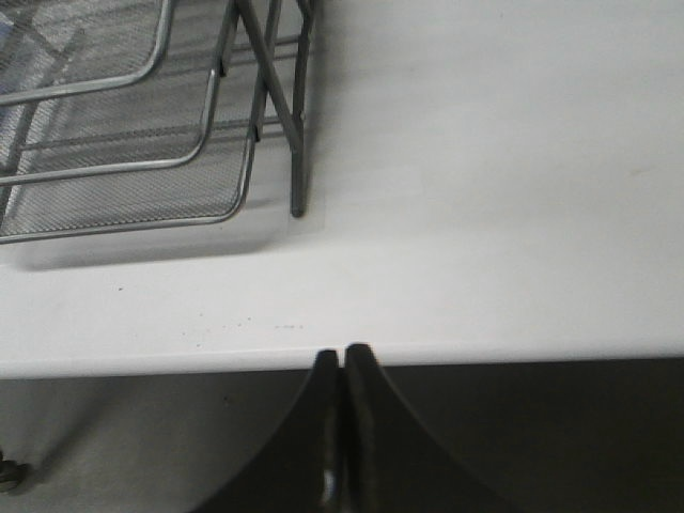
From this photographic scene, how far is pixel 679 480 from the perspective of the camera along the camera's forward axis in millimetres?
884

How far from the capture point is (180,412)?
47.14 inches

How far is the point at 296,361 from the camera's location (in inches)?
14.06

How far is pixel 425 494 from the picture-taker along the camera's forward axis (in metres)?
0.062

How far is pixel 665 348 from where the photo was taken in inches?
12.11

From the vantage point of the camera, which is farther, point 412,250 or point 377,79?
point 377,79

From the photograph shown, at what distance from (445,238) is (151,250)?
0.234 meters

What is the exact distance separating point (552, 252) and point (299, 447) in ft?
1.024

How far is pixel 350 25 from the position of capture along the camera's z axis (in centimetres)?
51.0

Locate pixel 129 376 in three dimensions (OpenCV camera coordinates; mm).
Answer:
(-153, 97, 389)

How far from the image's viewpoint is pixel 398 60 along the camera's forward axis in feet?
1.546

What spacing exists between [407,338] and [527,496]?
0.758m

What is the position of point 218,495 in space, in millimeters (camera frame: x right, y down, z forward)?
(-15, 31, 65)

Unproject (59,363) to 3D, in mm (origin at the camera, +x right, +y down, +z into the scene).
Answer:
(-208, 89, 395)

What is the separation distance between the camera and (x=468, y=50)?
18.05 inches

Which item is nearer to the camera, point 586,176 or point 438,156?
point 586,176

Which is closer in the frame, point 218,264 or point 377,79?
point 218,264

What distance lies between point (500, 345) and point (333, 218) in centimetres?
15.3

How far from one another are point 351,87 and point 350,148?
6.9 centimetres

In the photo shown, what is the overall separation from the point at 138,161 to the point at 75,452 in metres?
1.138

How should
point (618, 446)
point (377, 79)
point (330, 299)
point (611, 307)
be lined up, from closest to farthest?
1. point (611, 307)
2. point (330, 299)
3. point (377, 79)
4. point (618, 446)

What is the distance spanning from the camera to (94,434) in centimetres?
122.9

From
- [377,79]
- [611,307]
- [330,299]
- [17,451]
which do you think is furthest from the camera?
[17,451]
